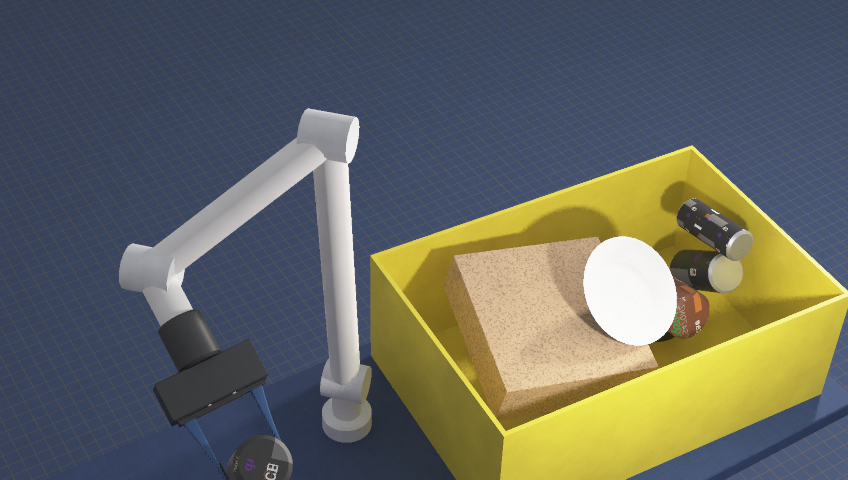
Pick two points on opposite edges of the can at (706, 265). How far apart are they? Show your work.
Real span ≈ 6.2 cm
Opposite edges: (703, 290), (708, 251)
Apparent span = √((708 − 703)² + (290 − 251)²) = 39 px
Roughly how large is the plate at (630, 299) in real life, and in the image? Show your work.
Real span ≈ 16.6 cm
Opposite edges: (630, 237), (630, 344)
Apparent span = 344 − 237 = 107 px
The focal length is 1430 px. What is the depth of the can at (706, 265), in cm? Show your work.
Distance from the camera = focal length × real span ÷ apparent span = 1430 × 6.2 ÷ 39 = 227.3 cm
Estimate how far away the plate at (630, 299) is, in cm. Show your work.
Distance from the camera = focal length × real span ÷ apparent span = 1430 × 16.6 ÷ 107 = 221.9 cm
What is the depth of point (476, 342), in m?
2.126
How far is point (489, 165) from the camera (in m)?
3.854
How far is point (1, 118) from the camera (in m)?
3.964
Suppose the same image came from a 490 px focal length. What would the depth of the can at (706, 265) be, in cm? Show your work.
Distance from the camera = focal length × real span ÷ apparent span = 490 × 6.2 ÷ 39 = 77.9 cm
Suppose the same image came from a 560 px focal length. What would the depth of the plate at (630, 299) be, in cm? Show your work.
Distance from the camera = focal length × real span ÷ apparent span = 560 × 16.6 ÷ 107 = 86.9 cm
